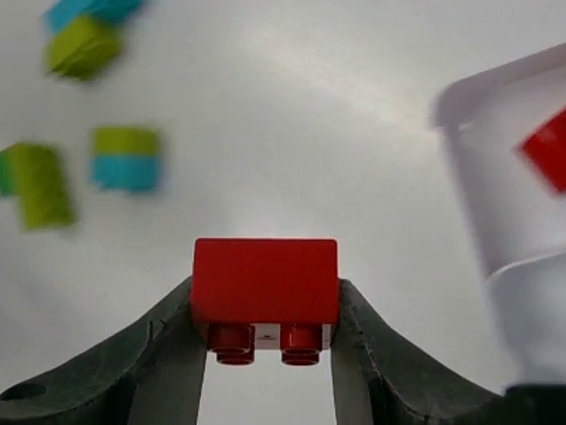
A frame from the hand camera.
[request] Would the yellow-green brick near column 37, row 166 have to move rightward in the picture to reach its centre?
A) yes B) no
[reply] A)
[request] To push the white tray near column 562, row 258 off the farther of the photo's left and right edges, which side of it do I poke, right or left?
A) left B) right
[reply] B)
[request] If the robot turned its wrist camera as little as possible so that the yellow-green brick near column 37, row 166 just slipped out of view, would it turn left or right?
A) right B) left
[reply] A)
